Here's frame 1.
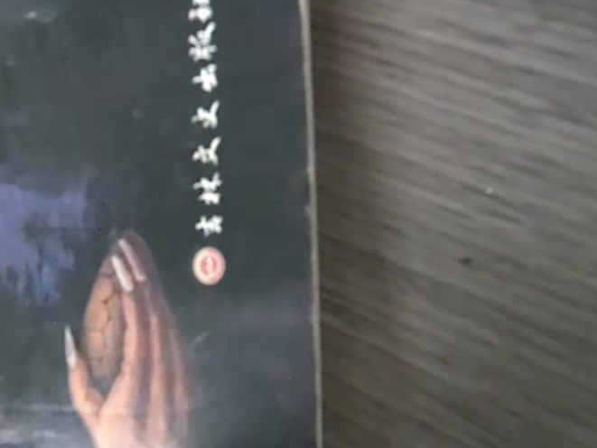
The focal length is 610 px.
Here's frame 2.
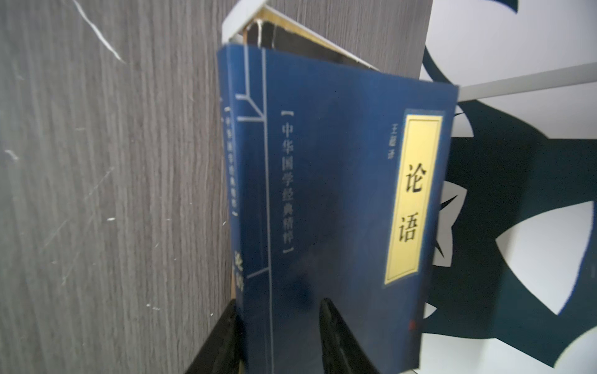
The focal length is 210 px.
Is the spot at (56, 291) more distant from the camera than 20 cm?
No.
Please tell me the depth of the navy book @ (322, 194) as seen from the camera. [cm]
8.8 cm.
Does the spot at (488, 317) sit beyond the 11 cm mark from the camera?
Yes.
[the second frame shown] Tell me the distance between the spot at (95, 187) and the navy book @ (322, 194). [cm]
11.2 cm.
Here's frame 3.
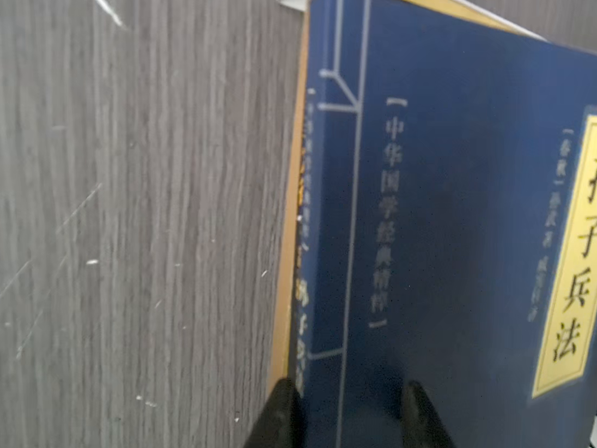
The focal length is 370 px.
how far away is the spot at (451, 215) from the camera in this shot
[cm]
8.3 cm.
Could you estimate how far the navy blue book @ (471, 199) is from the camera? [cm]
8.5 cm.
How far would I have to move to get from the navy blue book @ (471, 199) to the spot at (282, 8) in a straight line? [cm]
10.7 cm.
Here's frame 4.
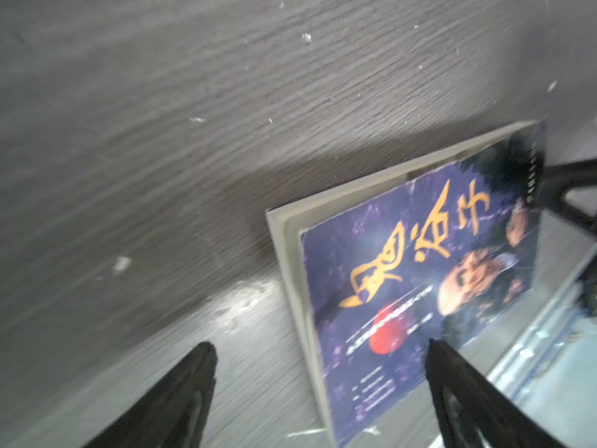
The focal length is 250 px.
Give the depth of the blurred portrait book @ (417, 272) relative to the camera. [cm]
13.9 cm.
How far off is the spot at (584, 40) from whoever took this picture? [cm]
19.5 cm.
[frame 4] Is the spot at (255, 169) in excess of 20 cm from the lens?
No.
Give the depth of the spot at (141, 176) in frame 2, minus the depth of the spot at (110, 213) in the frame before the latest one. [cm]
-2.5 cm.
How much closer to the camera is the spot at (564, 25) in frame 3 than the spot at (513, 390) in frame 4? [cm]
4.3 cm.
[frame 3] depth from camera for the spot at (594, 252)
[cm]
11.3 cm.
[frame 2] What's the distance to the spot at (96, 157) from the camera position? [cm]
10.3 cm.
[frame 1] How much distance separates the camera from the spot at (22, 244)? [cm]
10.1 cm.
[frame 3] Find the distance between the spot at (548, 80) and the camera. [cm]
8.6 cm.
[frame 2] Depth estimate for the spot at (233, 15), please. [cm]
10.9 cm.
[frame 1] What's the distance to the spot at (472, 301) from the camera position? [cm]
9.7 cm.
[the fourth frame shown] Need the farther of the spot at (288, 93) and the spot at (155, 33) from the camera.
The spot at (288, 93).
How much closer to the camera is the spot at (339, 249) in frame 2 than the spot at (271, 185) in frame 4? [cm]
2.1 cm.
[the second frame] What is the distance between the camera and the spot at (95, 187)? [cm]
10.5 cm.
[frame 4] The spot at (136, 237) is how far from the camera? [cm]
10.6 cm.
